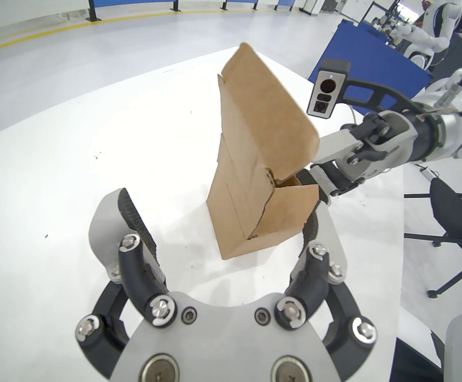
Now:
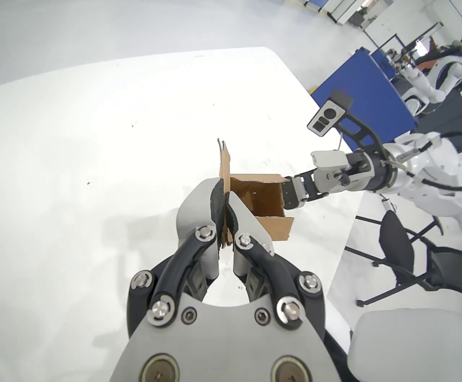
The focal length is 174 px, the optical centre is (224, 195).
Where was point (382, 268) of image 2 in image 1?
[446, 247]
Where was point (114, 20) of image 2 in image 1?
[104, 77]
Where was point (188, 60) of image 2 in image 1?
[155, 77]
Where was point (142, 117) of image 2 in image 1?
[106, 145]
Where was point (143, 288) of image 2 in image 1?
on the gripper
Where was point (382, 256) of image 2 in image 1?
[442, 232]
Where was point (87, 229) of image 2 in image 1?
[44, 295]
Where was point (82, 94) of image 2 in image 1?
[39, 139]
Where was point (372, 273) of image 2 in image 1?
[435, 255]
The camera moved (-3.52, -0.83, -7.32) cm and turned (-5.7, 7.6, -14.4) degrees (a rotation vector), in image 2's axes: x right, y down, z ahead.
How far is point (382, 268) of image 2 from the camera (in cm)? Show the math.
Same point in image 1: (446, 247)
Lens distortion: too large to triangulate
Depth ≈ 169.8 cm
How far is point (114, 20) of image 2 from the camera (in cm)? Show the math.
Same point in image 1: (104, 77)
Lens distortion: too large to triangulate
Depth ≈ 117.9 cm
